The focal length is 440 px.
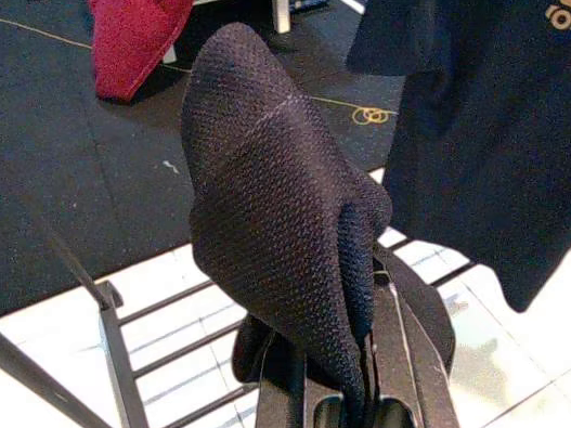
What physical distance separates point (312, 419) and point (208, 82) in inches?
2.45

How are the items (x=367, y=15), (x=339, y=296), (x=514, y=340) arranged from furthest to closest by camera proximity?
(x=514, y=340) > (x=367, y=15) > (x=339, y=296)

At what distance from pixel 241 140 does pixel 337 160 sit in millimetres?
17

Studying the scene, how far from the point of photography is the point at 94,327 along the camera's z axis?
88.4 cm

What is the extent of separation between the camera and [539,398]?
79.2 cm

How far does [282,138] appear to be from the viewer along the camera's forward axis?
7.1 cm

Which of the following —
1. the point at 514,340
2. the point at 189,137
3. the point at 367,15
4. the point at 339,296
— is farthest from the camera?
the point at 514,340

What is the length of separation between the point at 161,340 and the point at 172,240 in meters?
0.246

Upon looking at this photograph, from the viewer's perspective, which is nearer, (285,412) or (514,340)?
(285,412)

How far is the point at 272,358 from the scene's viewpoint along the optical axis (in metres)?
0.074

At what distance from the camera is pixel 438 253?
0.998 meters

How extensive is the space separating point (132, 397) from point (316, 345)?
0.747 metres

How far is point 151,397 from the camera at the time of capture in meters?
0.797

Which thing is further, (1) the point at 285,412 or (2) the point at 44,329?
(2) the point at 44,329

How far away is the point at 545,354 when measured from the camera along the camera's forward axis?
841 mm

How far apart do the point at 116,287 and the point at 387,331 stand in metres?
0.954

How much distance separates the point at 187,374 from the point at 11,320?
0.381 meters

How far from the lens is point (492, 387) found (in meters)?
0.806

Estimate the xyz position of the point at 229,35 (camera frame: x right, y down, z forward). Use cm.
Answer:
(-1.1, -3.5, 8.5)

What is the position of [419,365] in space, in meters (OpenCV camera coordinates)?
(0.022, 0.025, 0.071)

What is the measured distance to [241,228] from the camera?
0.238ft

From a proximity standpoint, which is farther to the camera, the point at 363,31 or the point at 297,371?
the point at 363,31

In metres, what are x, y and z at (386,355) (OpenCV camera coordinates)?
(0.017, 0.023, 0.071)
